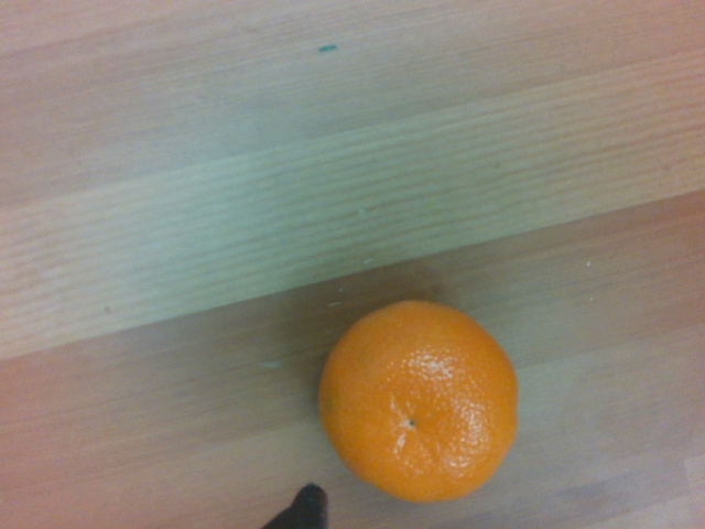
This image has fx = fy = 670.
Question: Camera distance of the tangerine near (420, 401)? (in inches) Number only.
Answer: 6.1

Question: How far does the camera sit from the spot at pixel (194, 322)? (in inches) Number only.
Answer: 7.4

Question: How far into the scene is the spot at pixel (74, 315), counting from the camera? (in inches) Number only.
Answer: 7.3

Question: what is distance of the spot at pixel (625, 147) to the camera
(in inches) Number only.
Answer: 7.8

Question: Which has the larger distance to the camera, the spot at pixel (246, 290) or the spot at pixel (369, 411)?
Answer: spot at pixel (246, 290)

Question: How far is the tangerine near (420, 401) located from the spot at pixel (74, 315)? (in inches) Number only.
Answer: 3.9

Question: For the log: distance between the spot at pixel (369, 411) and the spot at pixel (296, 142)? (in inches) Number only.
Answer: 3.1

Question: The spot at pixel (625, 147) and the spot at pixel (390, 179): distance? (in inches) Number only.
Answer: 2.8

